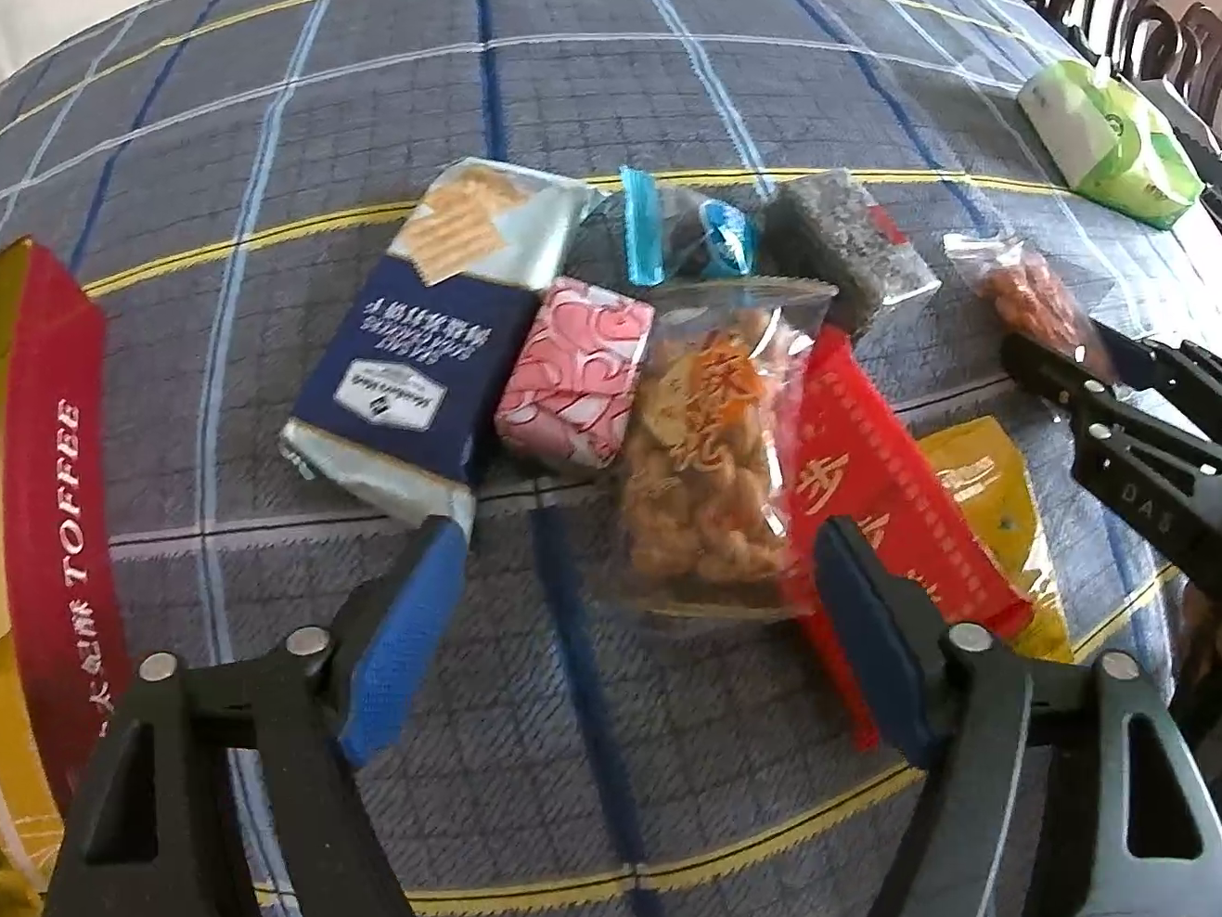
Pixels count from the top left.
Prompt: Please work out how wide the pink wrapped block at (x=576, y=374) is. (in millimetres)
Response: 30 millimeters.

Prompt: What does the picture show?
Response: Several packaged snacks and other wrapped items lie on a checked cloth, with a gripper's blue-padded jaws in front and another black gripper at the right.

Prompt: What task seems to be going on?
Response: Picking up or sorting packaged items

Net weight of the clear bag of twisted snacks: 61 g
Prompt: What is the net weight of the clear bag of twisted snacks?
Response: 61 g

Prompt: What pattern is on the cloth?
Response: Plaid, with blue, white and yellow lines

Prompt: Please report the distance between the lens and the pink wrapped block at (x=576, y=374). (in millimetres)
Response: 140 millimeters.

